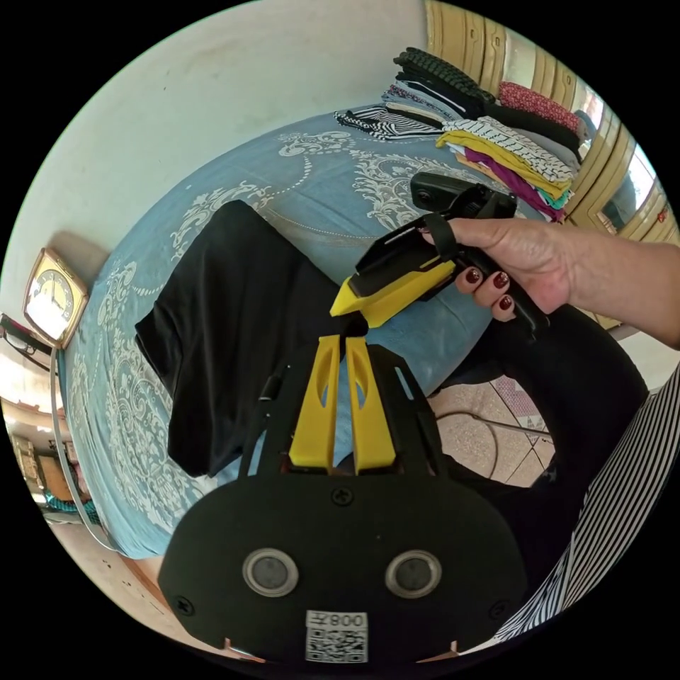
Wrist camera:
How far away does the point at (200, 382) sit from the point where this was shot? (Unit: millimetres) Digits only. 223
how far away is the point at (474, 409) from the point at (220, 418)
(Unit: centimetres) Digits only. 86.2
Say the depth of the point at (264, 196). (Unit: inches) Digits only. 13.4
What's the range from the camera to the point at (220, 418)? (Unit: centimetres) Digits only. 20.8
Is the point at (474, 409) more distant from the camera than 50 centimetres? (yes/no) yes
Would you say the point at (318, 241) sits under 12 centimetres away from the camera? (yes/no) no
